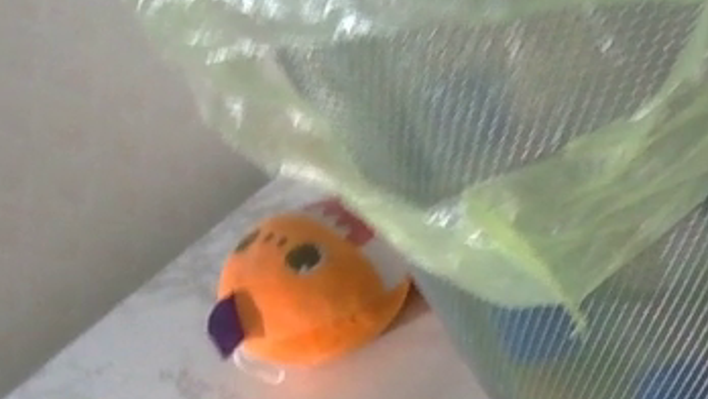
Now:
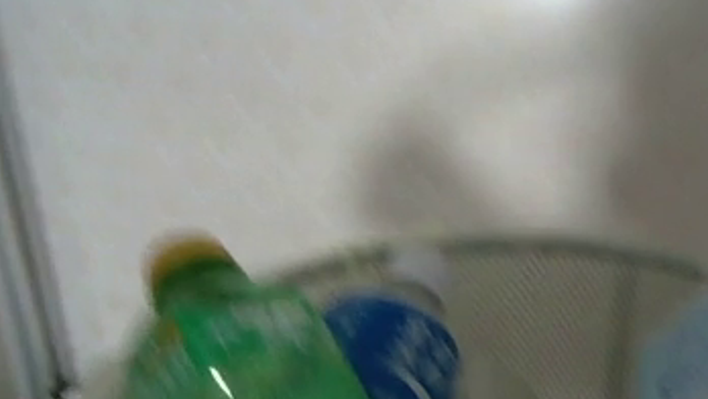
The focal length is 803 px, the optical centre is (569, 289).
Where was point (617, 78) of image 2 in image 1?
out of view
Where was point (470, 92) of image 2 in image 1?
out of view
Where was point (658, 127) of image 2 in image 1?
out of view
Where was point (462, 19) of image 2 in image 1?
out of view
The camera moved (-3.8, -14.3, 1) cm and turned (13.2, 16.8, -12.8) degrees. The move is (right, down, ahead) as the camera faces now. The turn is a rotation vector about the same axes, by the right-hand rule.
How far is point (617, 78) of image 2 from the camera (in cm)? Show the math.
In image 1: out of view, so can't triangulate
Estimated depth ≈ 47.3 cm
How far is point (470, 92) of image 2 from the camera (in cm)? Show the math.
In image 1: out of view, so can't triangulate
Estimated depth ≈ 51.0 cm
